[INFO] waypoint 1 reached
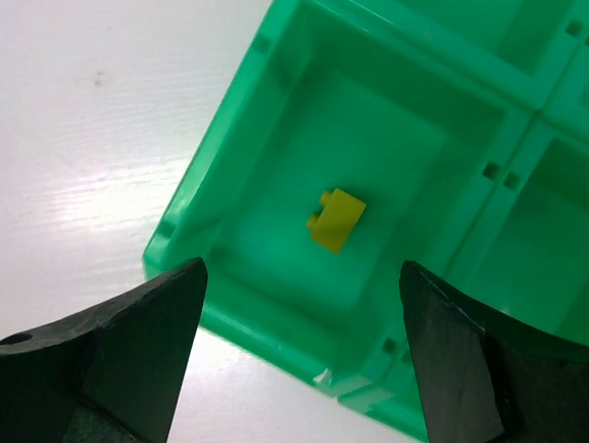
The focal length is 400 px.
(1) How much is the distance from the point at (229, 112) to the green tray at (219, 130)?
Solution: 0.3 inches
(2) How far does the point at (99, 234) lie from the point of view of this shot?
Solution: 10.2 inches
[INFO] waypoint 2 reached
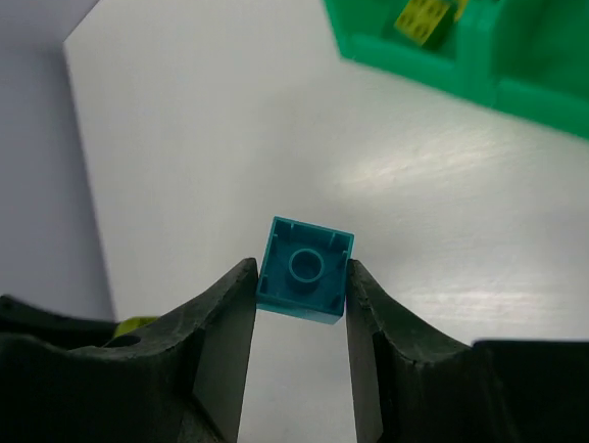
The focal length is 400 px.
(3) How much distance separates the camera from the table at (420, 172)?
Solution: 13.1 inches
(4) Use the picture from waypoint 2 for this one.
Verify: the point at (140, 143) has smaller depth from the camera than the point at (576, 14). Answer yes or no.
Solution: no
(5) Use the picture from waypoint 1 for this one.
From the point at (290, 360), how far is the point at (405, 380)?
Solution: 2.6 inches
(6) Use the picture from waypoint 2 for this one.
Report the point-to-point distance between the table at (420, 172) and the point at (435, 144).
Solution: 1.0 inches
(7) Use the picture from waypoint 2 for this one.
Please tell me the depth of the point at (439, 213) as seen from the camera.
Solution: 12.8 inches
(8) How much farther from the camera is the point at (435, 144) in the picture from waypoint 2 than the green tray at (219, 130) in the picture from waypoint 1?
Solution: 5.9 inches
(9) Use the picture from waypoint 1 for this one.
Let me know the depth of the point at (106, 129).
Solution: 9.9 inches
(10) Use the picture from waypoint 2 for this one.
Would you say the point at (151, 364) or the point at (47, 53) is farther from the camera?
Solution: the point at (47, 53)
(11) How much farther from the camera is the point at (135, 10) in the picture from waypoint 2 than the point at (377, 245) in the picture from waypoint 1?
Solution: 14.0 inches
